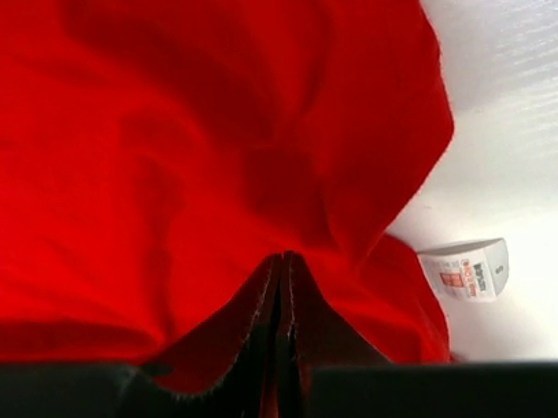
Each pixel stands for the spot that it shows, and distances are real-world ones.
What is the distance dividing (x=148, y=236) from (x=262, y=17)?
89 millimetres

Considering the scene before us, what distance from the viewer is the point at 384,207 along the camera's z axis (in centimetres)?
15.4

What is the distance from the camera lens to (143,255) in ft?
0.635

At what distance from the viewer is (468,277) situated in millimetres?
202

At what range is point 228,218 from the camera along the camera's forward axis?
17.2 cm

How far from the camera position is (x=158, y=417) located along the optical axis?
0.040 metres

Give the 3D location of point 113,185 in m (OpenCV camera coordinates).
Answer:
(-0.053, -0.007, 0.174)

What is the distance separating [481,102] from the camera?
0.148 metres

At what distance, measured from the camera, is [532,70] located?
0.455 feet

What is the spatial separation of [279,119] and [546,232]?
0.103m

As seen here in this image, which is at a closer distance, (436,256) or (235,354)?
(235,354)

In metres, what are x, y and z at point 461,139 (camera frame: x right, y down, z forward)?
(0.054, -0.021, 0.158)

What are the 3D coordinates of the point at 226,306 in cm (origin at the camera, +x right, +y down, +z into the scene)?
(-1.0, 1.9, 10.5)

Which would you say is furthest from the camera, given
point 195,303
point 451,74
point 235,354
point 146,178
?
point 195,303

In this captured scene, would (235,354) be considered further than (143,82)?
No

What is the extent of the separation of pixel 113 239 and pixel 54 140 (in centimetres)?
4.1

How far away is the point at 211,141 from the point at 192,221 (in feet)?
0.110

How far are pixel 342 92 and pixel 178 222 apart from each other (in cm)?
7.2

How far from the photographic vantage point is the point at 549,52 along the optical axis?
135 millimetres

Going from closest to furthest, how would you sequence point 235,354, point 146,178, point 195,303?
point 235,354, point 146,178, point 195,303

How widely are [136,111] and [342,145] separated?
0.192 feet

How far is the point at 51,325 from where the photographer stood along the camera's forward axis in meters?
0.239

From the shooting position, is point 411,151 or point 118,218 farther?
point 118,218
